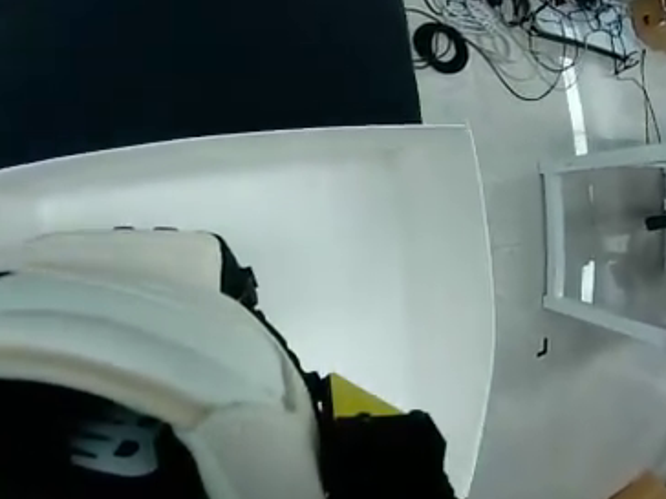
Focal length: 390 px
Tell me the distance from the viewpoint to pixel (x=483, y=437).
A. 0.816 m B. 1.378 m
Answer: B.
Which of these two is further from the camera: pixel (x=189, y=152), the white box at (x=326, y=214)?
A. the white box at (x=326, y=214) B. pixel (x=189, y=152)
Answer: A.
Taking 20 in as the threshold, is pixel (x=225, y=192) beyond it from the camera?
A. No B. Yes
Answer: A.
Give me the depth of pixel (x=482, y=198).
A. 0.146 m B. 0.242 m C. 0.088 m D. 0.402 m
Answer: B.
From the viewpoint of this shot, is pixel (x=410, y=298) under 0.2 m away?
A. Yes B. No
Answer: B.
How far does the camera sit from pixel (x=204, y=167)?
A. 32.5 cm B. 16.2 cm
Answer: A.
